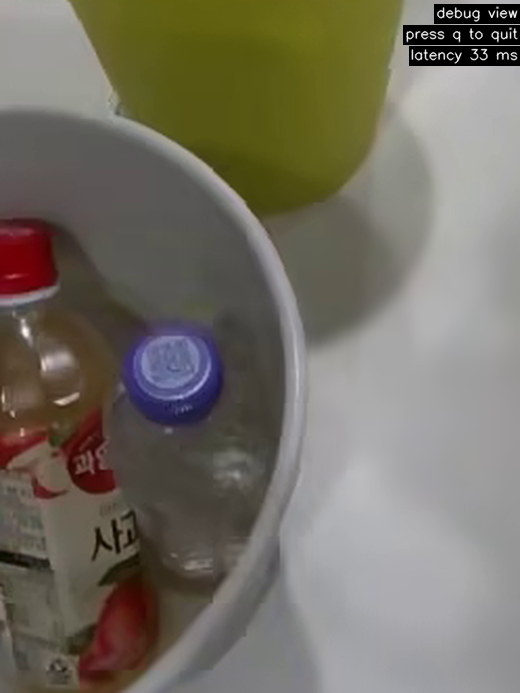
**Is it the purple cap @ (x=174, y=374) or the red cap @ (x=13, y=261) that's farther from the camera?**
The red cap

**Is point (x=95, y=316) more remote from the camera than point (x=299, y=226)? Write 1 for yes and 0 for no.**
0

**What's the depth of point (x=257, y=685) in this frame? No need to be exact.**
Approximately 41 centimeters

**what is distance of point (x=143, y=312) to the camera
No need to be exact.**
Approximately 33 centimeters

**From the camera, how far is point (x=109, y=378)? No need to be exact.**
Approximately 32 centimeters

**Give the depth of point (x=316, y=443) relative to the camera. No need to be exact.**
Approximately 46 centimeters

